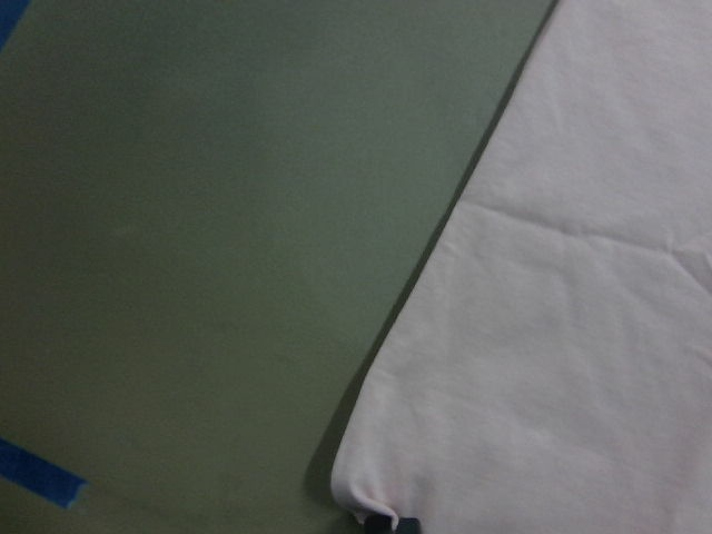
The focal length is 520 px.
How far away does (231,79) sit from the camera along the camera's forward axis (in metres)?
0.165

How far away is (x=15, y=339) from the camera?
15.7 centimetres

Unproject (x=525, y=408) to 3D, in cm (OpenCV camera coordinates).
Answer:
(5.3, 4.3, 16.1)

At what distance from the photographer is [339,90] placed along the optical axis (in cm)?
16.6

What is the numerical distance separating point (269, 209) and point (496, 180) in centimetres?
7.3

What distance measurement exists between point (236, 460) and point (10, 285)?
87 millimetres

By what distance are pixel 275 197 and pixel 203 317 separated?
44 mm

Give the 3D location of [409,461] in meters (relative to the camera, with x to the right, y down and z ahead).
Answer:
(0.016, 0.059, 0.158)

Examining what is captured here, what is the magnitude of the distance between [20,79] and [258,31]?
0.076 meters

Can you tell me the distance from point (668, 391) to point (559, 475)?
4.4cm

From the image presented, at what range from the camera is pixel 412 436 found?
15.9 centimetres

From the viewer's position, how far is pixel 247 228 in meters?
0.162

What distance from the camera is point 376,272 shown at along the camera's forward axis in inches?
6.41

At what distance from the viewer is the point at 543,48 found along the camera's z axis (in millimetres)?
170

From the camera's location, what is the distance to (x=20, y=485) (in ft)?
0.506

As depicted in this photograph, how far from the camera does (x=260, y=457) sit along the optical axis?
0.517 ft

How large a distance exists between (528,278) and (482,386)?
0.122 feet

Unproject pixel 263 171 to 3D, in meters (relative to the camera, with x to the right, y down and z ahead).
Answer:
(-0.029, -0.031, 0.163)
